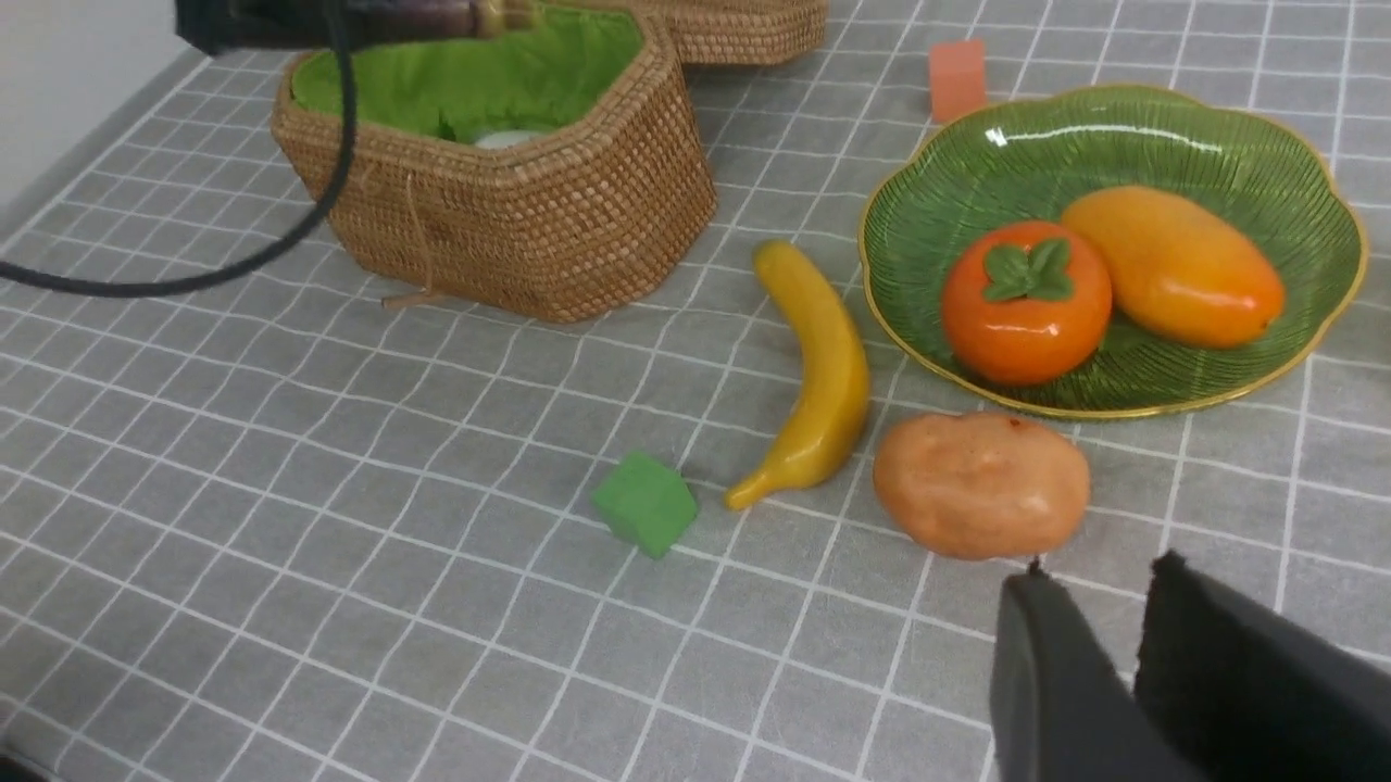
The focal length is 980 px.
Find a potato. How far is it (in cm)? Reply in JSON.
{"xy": [979, 483], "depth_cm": 42.6}
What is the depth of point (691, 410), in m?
0.564
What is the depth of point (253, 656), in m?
0.529
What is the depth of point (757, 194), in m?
0.671
